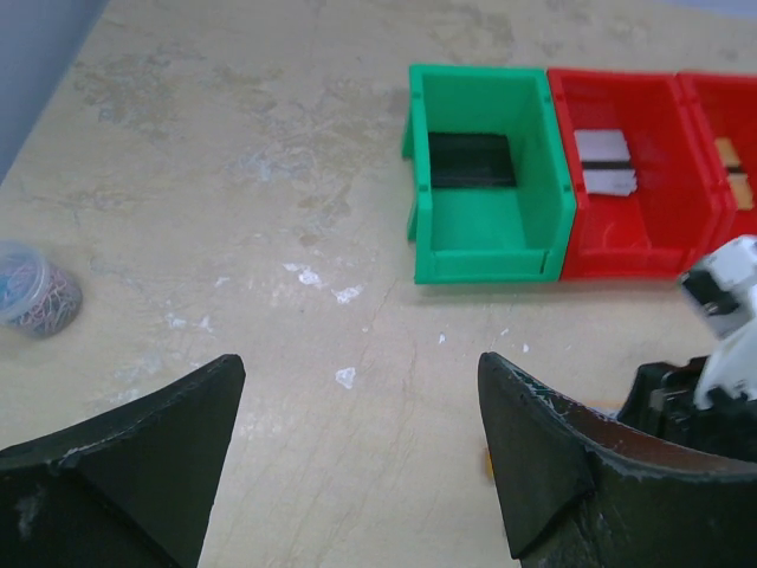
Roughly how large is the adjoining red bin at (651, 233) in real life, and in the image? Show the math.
Real size ~ 18.3 cm
Opposite edges: (631, 73), (644, 277)
Size in pixels = sqrt((644 - 631)**2 + (277 - 73)**2) = 204 px
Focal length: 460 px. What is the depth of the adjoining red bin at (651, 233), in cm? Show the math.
Distance from the camera = focal length * real size / size in pixels = 460 * 18.3 / 204 = 41.3 cm
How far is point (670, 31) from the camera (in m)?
0.541
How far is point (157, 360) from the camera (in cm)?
36.0
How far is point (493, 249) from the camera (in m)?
0.416
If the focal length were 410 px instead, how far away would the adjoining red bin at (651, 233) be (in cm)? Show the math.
Distance from the camera = focal length * real size / size in pixels = 410 * 18.3 / 204 = 36.8 cm
